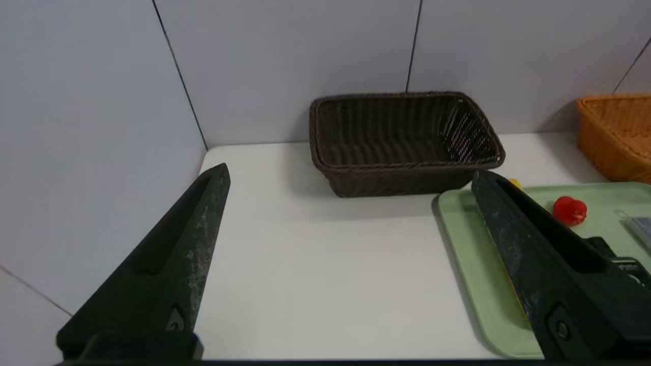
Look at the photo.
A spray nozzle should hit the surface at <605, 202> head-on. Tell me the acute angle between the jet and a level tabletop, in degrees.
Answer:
88 deg
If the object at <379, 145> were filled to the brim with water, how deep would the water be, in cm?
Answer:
9.1 centimetres
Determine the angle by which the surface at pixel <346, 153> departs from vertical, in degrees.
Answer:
86 deg
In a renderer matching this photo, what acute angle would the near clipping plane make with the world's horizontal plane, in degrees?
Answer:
44 deg
